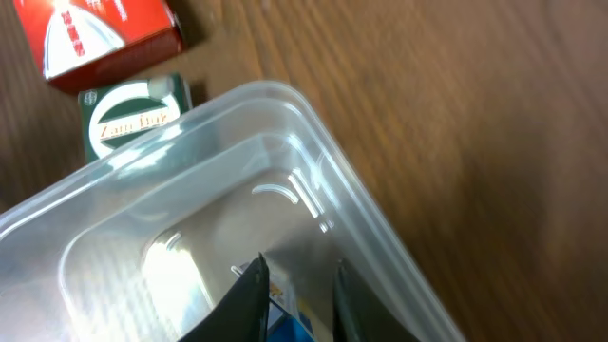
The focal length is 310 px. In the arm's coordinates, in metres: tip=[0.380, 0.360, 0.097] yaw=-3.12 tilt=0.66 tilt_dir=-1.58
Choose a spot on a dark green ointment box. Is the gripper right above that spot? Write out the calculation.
Dark green ointment box: pixel (127, 108)
Where the gripper would land: (298, 262)
Gap right in the image ≈ -0.105 m
Gap up in the image ≈ 0.091 m
Image right, in the arm's axes = (cos(yaw), sin(yaw)) = (cos(-3.12), sin(-3.12)) = (-1.000, -0.022)
Image up, in the arm's axes = (-sin(yaw), cos(yaw)) = (0.022, -1.000)
Move = gap right × image right + gap up × image up = -0.105 × (-1.000, -0.022) + 0.091 × (0.022, -1.000) = (0.107, -0.089) m
Goal = tip + move = (0.380, 0.360) + (0.107, -0.089) = (0.487, 0.271) m
Length of the move = √(0.107² + (-0.089)²) = 0.139 m
Lined up (within 0.02 m)? 0.139 ≥ 0.02, so no
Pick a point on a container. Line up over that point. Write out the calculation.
Container: pixel (231, 185)
Where the gripper would land: (298, 262)
Gap right in the image ≈ -0.045 m
Gap up in the image ≈ 0.049 m
Image right, in the arm's axes = (cos(yaw), sin(yaw)) = (cos(-3.12), sin(-3.12)) = (-1.000, -0.022)
Image up, in the arm's axes = (-sin(yaw), cos(yaw)) = (0.022, -1.000)
Move = gap right × image right + gap up × image up = -0.045 × (-1.000, -0.022) + 0.049 × (0.022, -1.000) = (0.046, -0.048) m
Goal = tip + move = (0.380, 0.360) + (0.046, -0.048) = (0.426, 0.312) m
Length of the move = √(0.046² + (-0.048)²) = 0.066 m
Already lined up (within 0.02 m)? 0.066 ≥ 0.02, so no
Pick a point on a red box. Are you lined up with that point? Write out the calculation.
Red box: pixel (98, 39)
Where the gripper would land: (298, 262)
Gap right in the image ≈ -0.127 m
Gap up in the image ≈ 0.136 m
Image right, in the arm's axes = (cos(yaw), sin(yaw)) = (cos(-3.12), sin(-3.12)) = (-1.000, -0.022)
Image up, in the arm's axes = (-sin(yaw), cos(yaw)) = (0.022, -1.000)
Move = gap right × image right + gap up × image up = -0.127 × (-1.000, -0.022) + 0.136 × (0.022, -1.000) = (0.130, -0.133) m
Goal = tip + move = (0.380, 0.360) + (0.130, -0.133) = (0.510, 0.227) m
Length of the move = √(0.130² + (-0.133)²) = 0.186 m
Lined up (within 0.02 m)? 0.186 ≥ 0.02, so no
